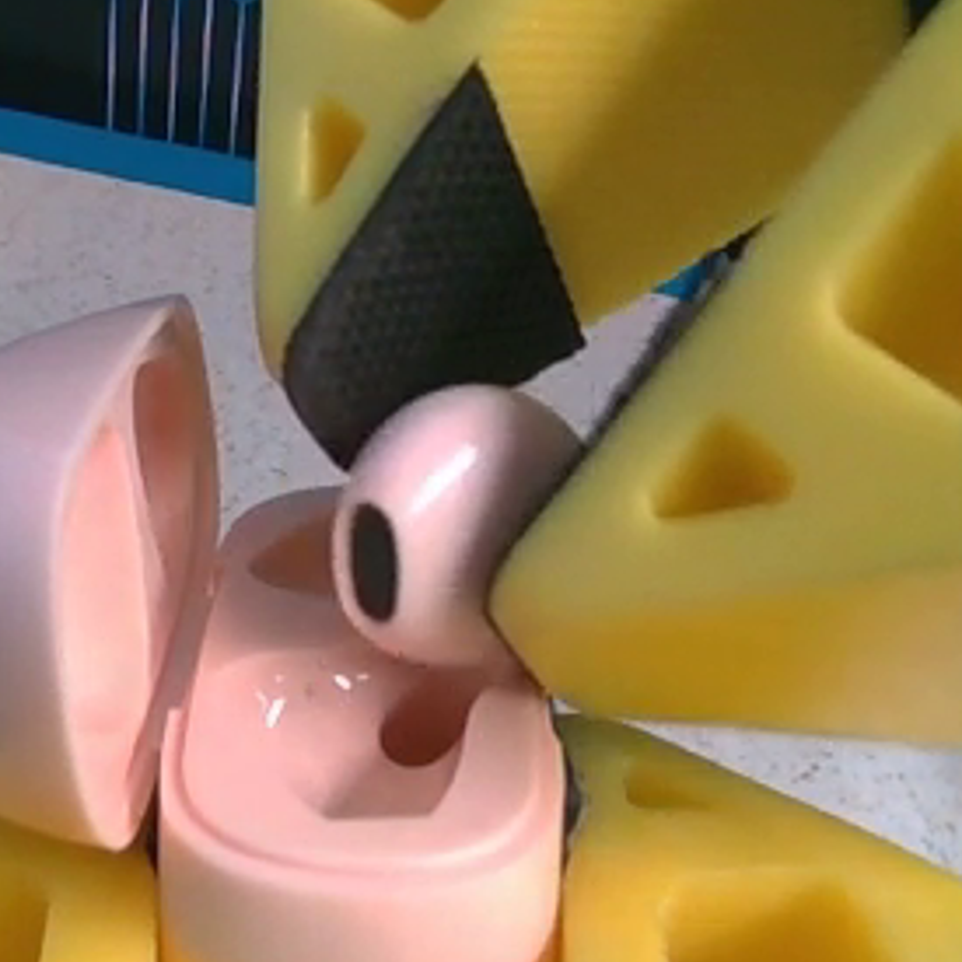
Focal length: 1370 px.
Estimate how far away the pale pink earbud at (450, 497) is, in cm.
7.2
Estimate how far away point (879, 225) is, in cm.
6.0
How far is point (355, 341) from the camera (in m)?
0.079
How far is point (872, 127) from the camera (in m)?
0.062
